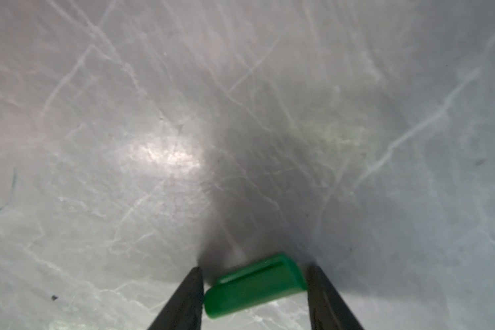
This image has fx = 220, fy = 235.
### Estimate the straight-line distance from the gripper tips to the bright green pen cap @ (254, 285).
around 0.4 cm

